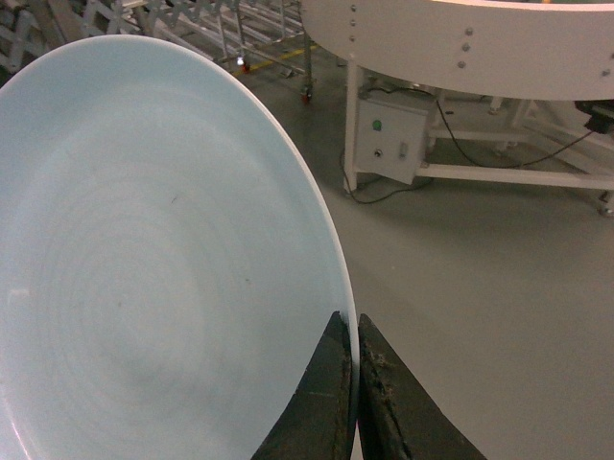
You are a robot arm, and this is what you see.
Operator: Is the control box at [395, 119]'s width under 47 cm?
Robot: yes
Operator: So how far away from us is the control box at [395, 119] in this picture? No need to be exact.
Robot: Relative to the camera, the control box at [395, 119] sits at a depth of 140 cm.
